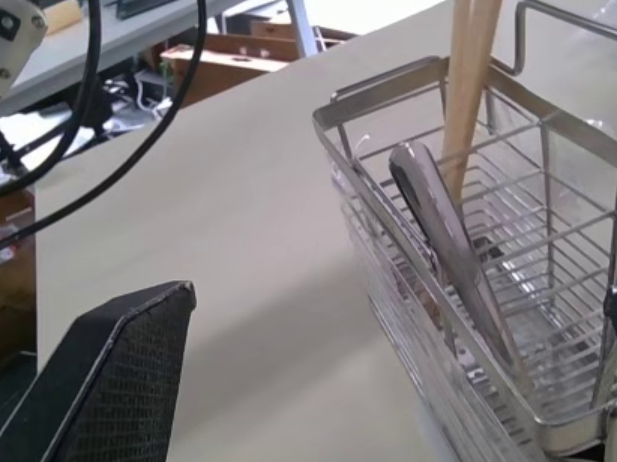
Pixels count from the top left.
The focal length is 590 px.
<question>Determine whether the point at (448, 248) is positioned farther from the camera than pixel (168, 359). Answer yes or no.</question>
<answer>Yes.</answer>
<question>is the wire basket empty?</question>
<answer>No, it has things in it.</answer>
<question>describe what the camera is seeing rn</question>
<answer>A wire basket holding a shiny metal utensil handle and wooden sticks sits on a pale table, with a black gripper finger at lower left and cables and clutter in the background.</answer>
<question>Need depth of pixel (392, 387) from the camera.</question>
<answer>335 mm.</answer>
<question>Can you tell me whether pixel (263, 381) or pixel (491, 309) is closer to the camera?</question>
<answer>Pixel (491, 309).</answer>
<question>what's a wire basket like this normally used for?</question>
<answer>It's used for holding or draining utensils and other small items.</answer>
